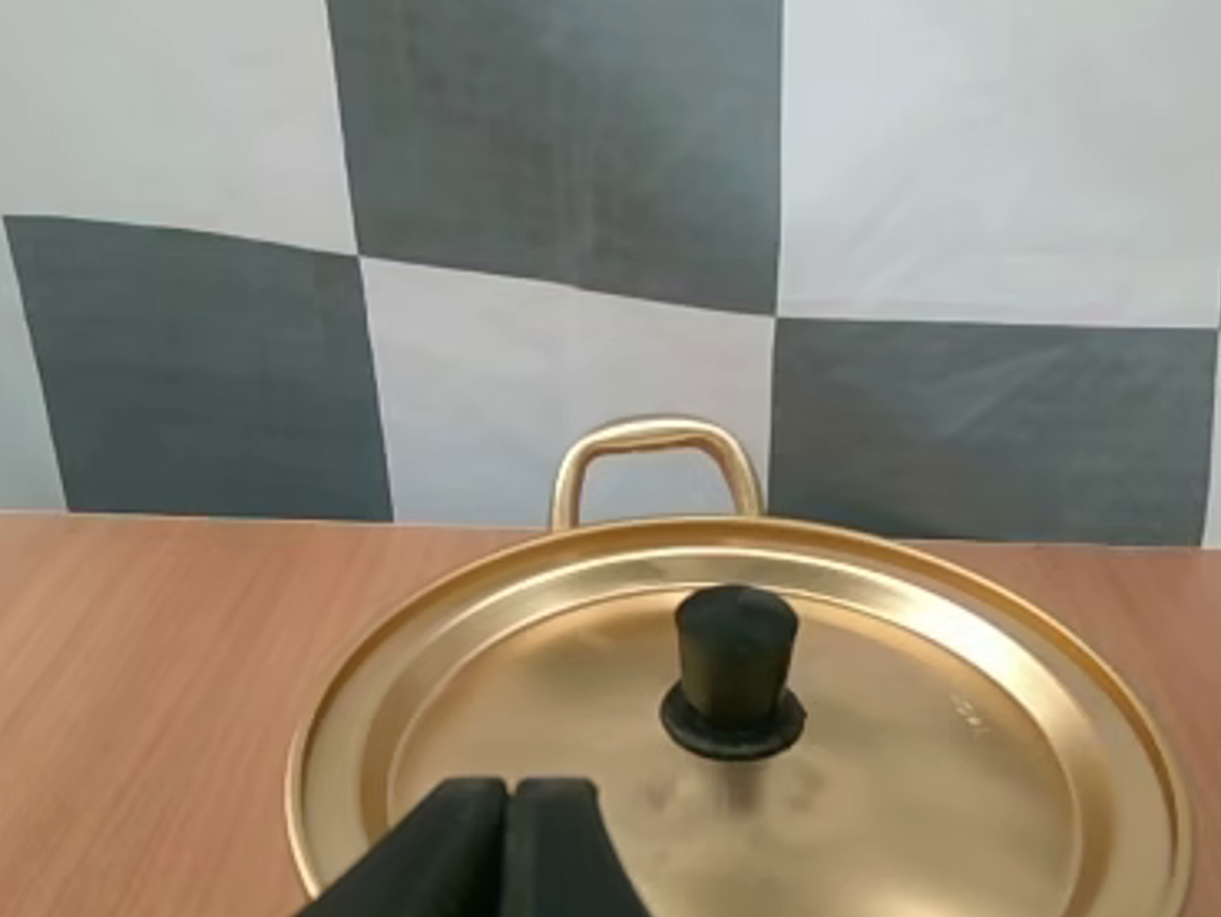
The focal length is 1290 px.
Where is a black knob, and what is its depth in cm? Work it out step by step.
Pixel: (732, 706)
Opposite edges: (732, 587), (732, 759)
Size in the image = 759 - 587 = 172 px
Physical size ≈ 3.3 cm
Depth = focal length * physical size / size in the image = 1290 * 3.3 / 172 = 24.8 cm
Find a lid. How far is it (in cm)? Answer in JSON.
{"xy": [891, 812], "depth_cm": 23.6}
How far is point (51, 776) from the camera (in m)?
0.35
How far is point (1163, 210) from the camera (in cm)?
43.3
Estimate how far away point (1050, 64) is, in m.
0.42
